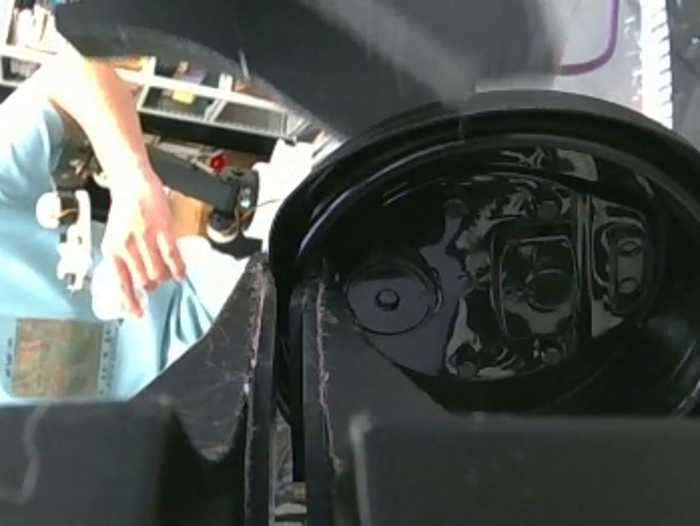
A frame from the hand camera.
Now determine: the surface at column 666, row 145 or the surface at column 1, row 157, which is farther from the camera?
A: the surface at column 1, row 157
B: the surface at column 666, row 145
A
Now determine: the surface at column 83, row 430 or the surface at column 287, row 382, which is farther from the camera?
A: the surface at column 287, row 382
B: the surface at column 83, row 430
A
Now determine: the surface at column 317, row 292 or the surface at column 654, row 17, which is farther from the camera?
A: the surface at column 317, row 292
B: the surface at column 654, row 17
B
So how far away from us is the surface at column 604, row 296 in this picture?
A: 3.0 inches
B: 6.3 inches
B
